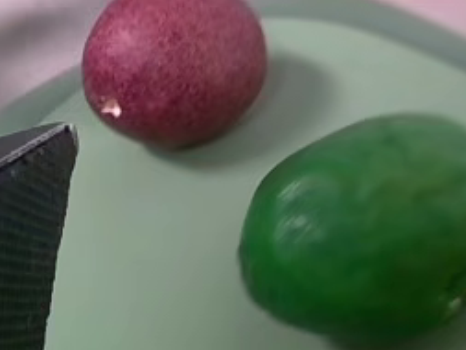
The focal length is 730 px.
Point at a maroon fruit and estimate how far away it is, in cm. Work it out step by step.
Position in the image: (174, 59)
Endpoints: (98, 22), (253, 99)
Span in the image = √((253 − 98)² + (99 − 22)²) = 173 px
Real span ≈ 5.7 cm
Distance from the camera = focal length × real span / span in the image = 730 × 5.7 / 173 = 24.1 cm
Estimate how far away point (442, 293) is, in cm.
16.0
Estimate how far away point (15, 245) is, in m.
0.078
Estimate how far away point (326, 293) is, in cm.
15.9
